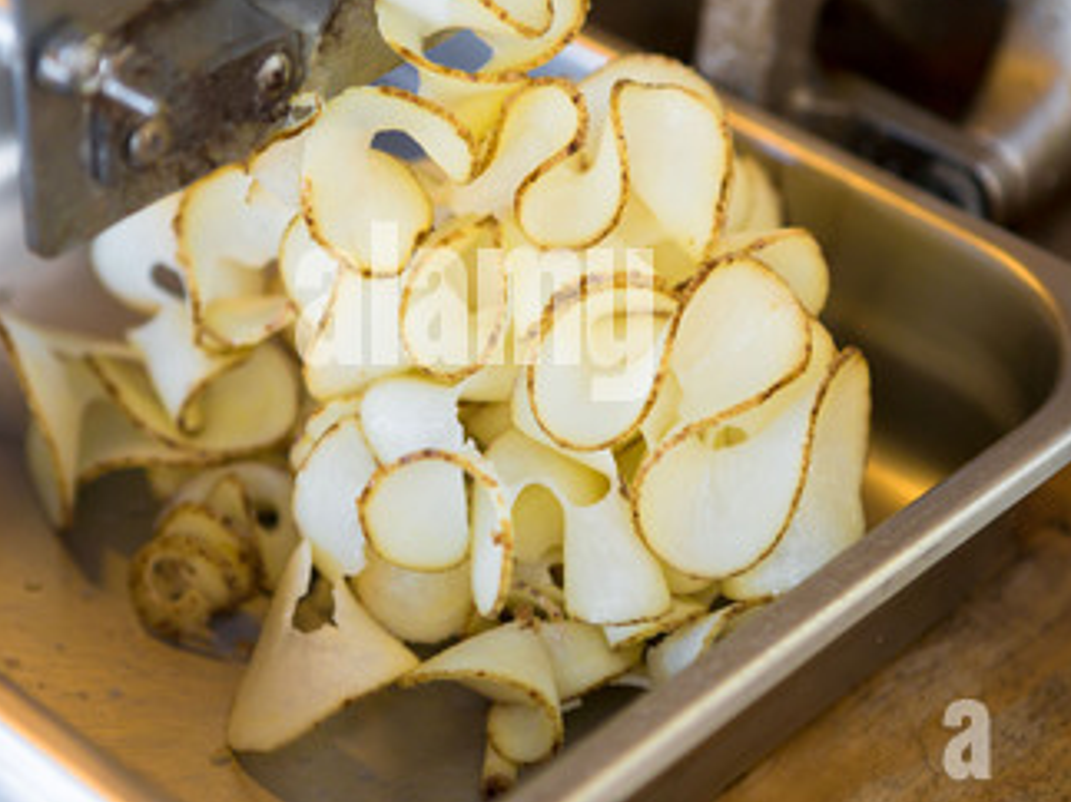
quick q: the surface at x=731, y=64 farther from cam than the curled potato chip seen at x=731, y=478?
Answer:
Yes.
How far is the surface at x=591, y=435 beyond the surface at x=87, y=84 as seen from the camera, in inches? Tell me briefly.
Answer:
Roughly 4.4 inches farther from the camera.
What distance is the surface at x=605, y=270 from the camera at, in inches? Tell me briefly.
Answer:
Around 29.9 inches.
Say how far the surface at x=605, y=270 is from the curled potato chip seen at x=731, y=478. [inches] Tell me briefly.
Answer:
Straight line: 2.3 inches.
